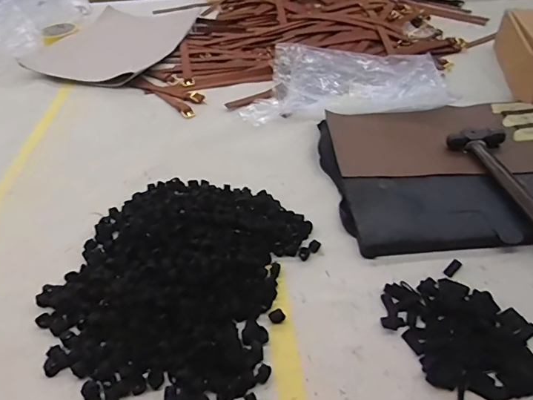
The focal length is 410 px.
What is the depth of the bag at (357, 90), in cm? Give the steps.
Opposite edges: (238, 112), (449, 91)
Real size ≈ 37.5 cm
Size in pixels = √((449 − 238)² + (112 − 91)²) = 212 px
Depth = focal length × real size / size in pixels = 410 × 37.5 / 212 = 72.5 cm
